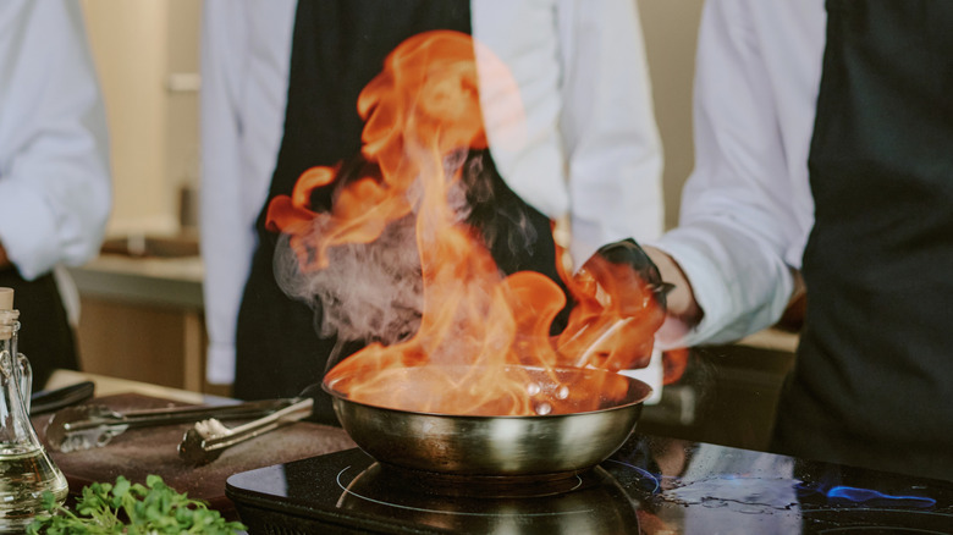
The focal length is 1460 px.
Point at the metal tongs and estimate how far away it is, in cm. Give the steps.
Position in the image: (116, 423)
Opposite edges: (45, 433), (297, 401)
Apparent size = sqrt((297 - 45)^2 + (433 - 401)^2) = 254 px
Real size: about 23.0 cm
Distance = focal length * real size / apparent size = 1460 * 23.0 / 254 = 132.2 cm
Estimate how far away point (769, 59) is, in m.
1.57
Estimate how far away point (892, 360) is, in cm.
142.8
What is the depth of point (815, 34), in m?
1.56
